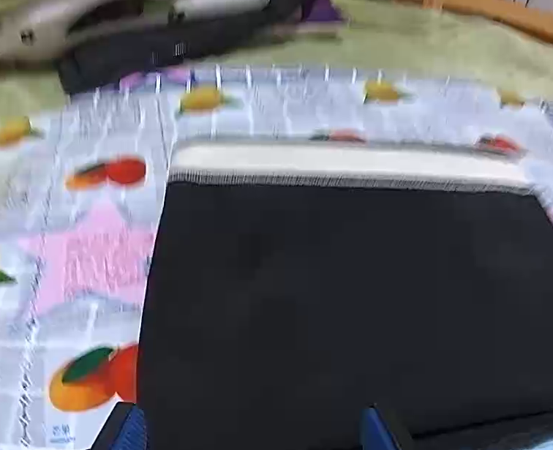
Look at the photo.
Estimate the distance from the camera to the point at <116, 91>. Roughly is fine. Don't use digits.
sixty centimetres
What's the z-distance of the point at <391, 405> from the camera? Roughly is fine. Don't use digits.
twenty-three centimetres
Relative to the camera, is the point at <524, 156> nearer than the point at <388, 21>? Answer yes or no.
yes
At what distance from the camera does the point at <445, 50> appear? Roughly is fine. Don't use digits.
eighty-nine centimetres
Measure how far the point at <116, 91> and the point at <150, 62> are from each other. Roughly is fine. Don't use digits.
nine centimetres
